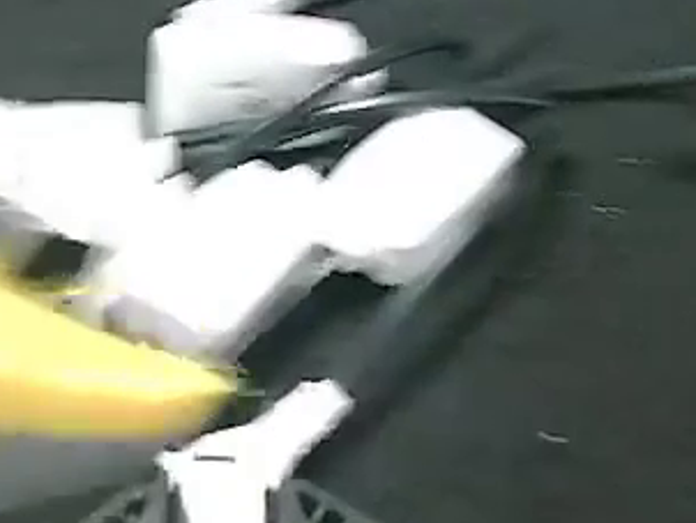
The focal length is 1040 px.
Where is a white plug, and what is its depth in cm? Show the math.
Location: (415, 185)
Endpoints: (366, 138), (466, 238)
Size in pixels = sqrt((466 - 366)**2 + (238 - 138)**2) = 141 px
Real size ~ 3.5 cm
Depth = focal length * real size / size in pixels = 1040 * 3.5 / 141 = 25.8 cm
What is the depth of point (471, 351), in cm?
24.5
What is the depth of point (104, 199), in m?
0.236
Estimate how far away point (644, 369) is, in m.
0.248
